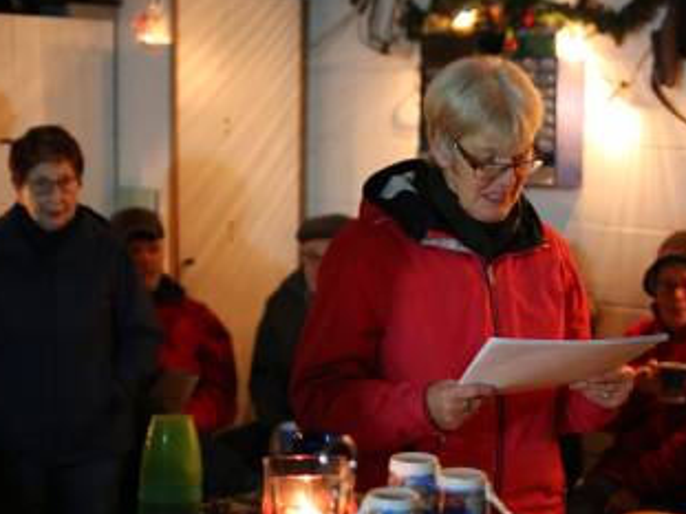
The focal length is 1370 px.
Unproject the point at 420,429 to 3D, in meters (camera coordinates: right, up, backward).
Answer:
(0.12, -0.26, -2.07)

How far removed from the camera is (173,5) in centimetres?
520

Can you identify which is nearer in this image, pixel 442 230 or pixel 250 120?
pixel 442 230

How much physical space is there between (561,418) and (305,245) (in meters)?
2.10

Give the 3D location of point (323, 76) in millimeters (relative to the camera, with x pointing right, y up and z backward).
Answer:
(-77, 727, -5556)

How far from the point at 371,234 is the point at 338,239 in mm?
64

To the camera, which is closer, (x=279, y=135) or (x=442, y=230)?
(x=442, y=230)

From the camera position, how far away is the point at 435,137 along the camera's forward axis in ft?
7.25

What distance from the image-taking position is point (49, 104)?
5.26 metres

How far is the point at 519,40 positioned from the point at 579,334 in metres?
2.42

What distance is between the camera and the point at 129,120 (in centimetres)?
541

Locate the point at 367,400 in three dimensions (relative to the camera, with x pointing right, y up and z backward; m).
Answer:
(0.04, -0.22, -2.11)

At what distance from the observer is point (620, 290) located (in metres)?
4.43

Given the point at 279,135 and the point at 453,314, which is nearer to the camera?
the point at 453,314

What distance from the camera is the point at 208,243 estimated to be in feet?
17.6

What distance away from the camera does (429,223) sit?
2.20 metres

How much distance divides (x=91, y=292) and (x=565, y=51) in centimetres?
179

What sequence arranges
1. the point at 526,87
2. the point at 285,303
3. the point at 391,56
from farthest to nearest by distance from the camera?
the point at 391,56, the point at 285,303, the point at 526,87

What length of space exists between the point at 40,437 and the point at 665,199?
2023mm

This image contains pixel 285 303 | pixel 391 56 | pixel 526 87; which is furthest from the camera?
pixel 391 56

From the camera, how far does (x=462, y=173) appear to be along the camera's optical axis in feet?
7.15

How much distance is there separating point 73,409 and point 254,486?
1.71ft

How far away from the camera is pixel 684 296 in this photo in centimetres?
379
